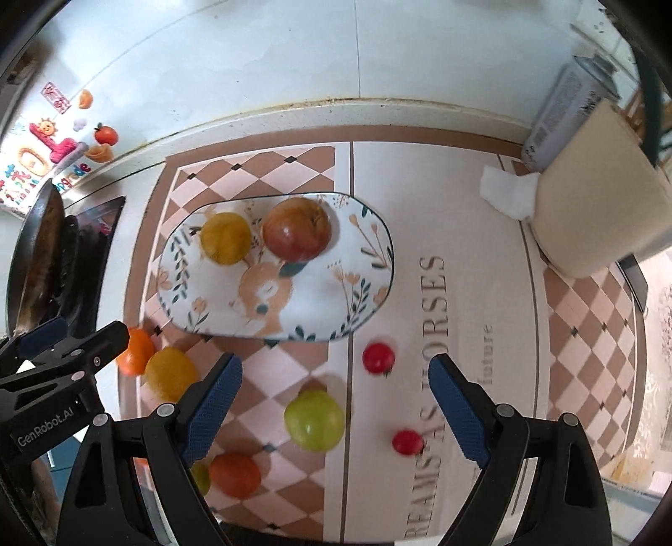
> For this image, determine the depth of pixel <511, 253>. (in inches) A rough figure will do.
It's about 10 inches away.
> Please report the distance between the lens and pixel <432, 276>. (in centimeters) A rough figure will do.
Depth: 27 centimeters.
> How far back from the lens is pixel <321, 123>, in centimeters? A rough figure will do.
The depth is 33 centimeters.
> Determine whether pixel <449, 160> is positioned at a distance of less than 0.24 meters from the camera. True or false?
false
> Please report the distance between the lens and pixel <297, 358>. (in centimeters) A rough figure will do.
I'd say 26 centimeters.
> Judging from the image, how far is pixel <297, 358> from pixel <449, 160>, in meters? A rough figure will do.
About 0.32 meters, straight-line.
